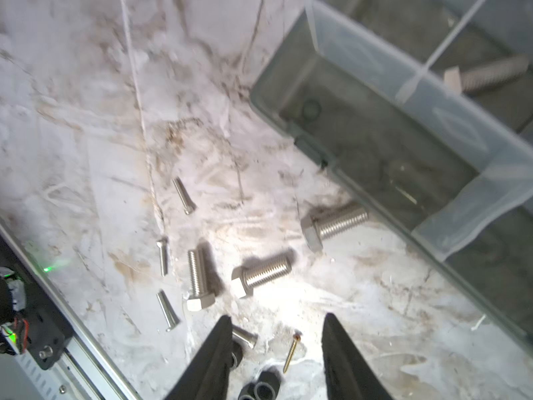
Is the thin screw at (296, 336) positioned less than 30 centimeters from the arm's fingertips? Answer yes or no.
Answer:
yes
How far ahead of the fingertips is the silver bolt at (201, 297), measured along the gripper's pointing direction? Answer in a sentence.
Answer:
Moving straight along its axis, the tool tip reaches the level of the silver bolt at (201, 297) after 8.1 centimeters.
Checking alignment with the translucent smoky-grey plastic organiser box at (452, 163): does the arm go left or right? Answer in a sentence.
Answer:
Aligning the TCP with the translucent smoky-grey plastic organiser box at (452, 163) requires a shift to the right.
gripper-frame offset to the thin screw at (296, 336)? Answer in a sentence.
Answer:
In the end effector's own frame, reaching the thin screw at (296, 336) takes a move of 1.9 centimeters right, 10.3 centimeters down and 6.4 centimeters forward.
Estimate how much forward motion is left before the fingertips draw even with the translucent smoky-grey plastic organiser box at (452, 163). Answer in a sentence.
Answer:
Ignoring sideways offset, the translucent smoky-grey plastic organiser box at (452, 163) is ahead of the fingertips along the tool axis by 9.0 centimeters.
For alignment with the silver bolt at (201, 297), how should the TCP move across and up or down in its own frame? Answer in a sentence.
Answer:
To center the silver bolt at (201, 297) on the tool axis, the gripper moves 6.6 centimeters left and 7.7 centimeters down.
